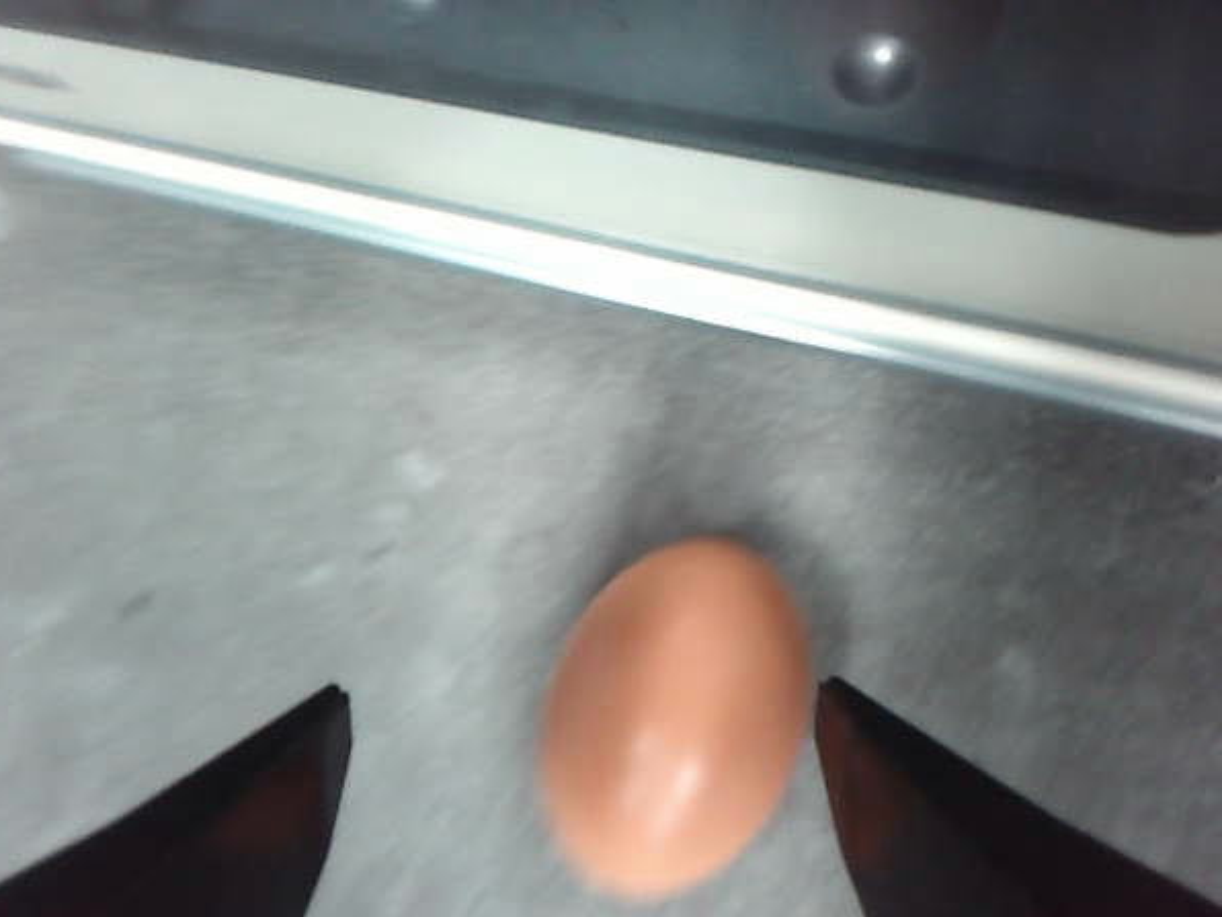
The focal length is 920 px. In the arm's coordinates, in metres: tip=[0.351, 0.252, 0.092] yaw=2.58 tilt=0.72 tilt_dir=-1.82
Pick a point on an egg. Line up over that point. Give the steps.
Egg: pixel (677, 714)
Spot straight below the gripper: (629, 724)
Error right in the image ≈ 0.008 m
Error up in the image ≈ 0.002 m
Image right, in the arm's axes = (cos(yaw), sin(yaw)) = (cos(2.58), sin(2.58)) = (-0.846, 0.533)
Image up, in the arm's axes = (-sin(yaw), cos(yaw)) = (-0.533, -0.846)
Move = error right * image right + error up * image up = 0.008 * (-0.846, 0.533) + 0.002 * (-0.533, -0.846) = (-0.008, 0.003) m
New position = tip + move = (0.351, 0.252) + (-0.008, 0.003) = (0.343, 0.255) m
Length of the move = sqrt((-0.008)^2 + 0.003^2) = 0.009 m
Lined up already (within 0.02 m)? 0.009 < 0.02, so yes
